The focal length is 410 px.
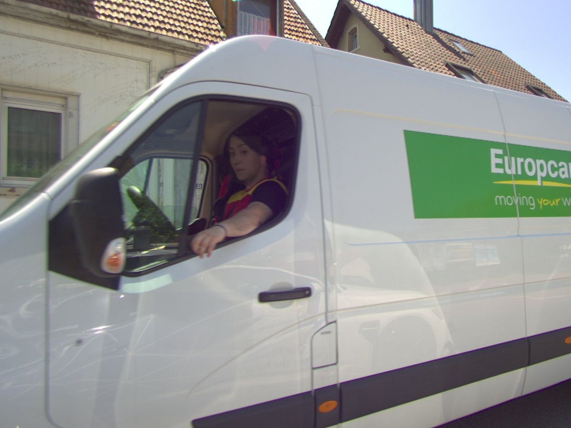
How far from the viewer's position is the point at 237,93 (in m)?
2.47

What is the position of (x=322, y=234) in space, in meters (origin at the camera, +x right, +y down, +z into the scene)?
(0.18, 0.10, 1.99)

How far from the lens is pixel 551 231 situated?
284 cm

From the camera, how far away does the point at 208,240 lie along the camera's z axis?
1682 millimetres

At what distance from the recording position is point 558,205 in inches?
114

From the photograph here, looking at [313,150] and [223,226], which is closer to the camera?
[223,226]

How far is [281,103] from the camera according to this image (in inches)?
80.1

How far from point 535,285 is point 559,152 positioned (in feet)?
3.58

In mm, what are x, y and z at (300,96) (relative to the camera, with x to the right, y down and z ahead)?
(78, -574, 2086)

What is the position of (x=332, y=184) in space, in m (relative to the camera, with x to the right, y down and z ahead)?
(0.29, -0.17, 2.50)

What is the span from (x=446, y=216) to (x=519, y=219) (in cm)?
70

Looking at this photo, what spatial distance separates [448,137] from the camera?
8.22 ft

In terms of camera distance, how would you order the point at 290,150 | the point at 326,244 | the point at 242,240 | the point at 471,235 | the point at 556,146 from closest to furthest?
the point at 242,240 < the point at 326,244 < the point at 290,150 < the point at 471,235 < the point at 556,146

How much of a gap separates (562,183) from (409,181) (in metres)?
1.56

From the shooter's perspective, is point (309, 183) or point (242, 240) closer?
point (242, 240)

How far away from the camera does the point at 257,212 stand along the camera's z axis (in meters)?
1.78

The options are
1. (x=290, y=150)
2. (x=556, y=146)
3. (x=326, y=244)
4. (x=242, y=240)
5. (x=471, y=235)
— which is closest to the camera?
(x=242, y=240)

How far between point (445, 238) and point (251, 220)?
137cm

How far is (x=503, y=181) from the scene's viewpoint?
2664mm

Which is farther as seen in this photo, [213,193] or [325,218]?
[325,218]

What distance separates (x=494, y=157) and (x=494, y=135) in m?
0.16

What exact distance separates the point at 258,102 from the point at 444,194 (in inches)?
48.0

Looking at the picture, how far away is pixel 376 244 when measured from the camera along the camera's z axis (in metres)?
2.12
